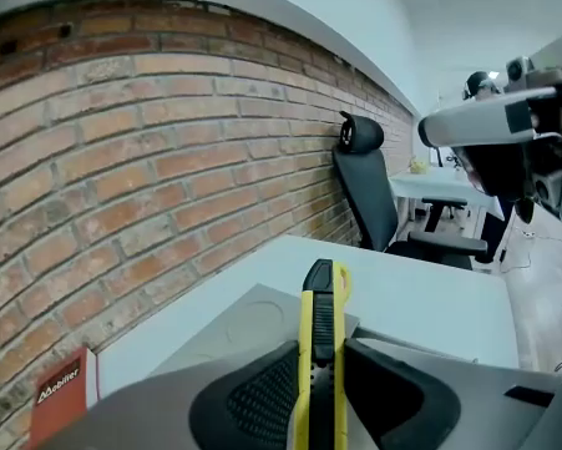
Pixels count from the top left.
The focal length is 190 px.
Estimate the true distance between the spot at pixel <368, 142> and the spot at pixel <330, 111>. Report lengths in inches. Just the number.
8.1

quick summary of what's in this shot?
A gripper with black pads is at a yellow and black tool over a white table, with a brick wall, a black office chair and another robot arm beyond.

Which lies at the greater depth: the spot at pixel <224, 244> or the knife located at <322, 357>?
spot at pixel <224, 244>

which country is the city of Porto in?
Porto is in Portugal.

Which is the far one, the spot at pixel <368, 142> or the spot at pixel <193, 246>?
spot at pixel <368, 142>

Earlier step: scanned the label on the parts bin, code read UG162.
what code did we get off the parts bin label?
UG162

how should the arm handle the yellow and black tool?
Hold it firmly by the body and keep any blade end away from people and cables.

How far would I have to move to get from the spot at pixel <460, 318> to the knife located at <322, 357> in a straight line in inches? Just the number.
10.5

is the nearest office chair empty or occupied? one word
Empty

